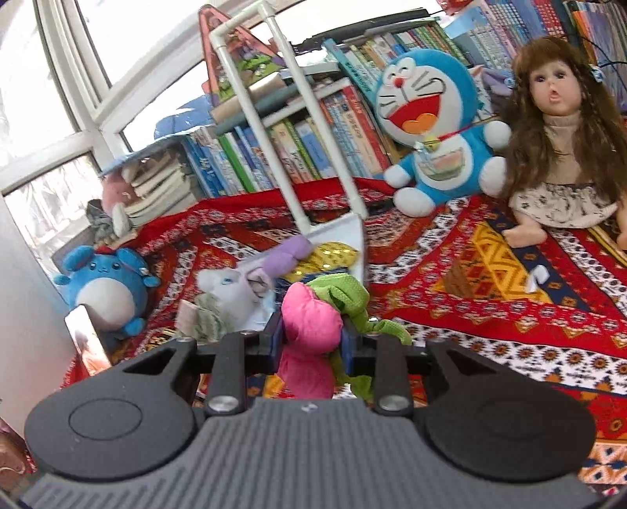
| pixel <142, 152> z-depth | 48 cm. |
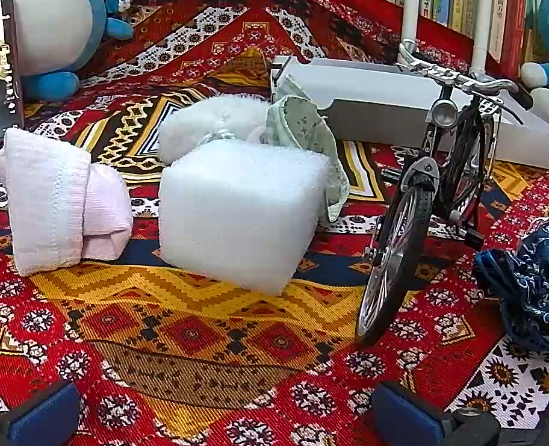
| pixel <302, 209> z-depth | 18 cm. |
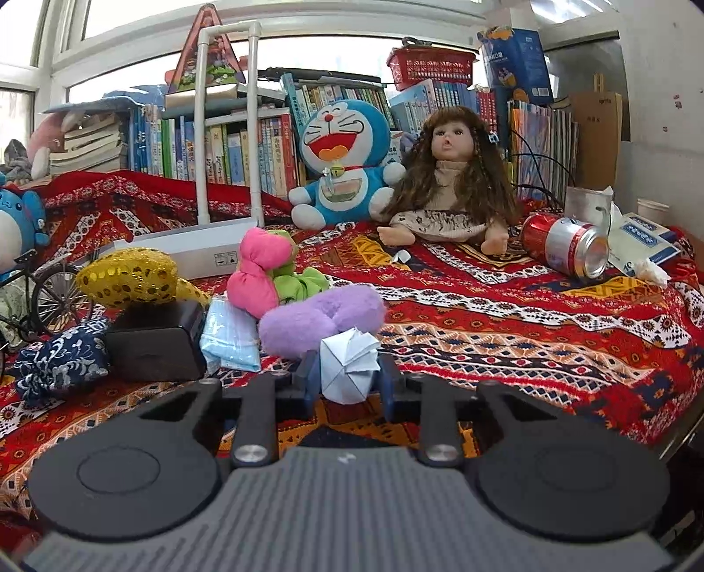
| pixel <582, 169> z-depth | 66 cm. |
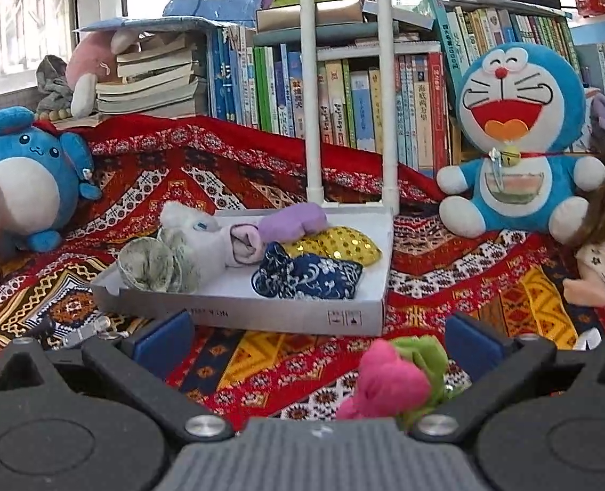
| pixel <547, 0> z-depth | 45 cm. |
